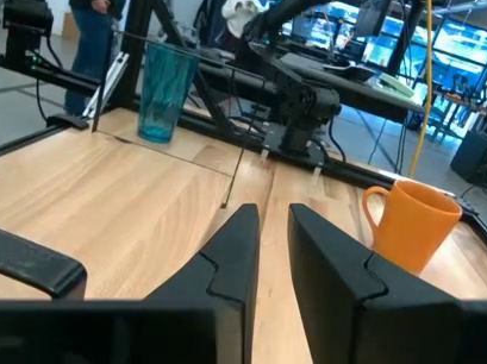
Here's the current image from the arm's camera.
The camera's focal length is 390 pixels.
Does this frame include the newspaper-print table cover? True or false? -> False.
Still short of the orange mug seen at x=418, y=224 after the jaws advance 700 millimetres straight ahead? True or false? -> False.
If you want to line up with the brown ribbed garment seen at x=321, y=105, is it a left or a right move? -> No brown ribbed garment in view.
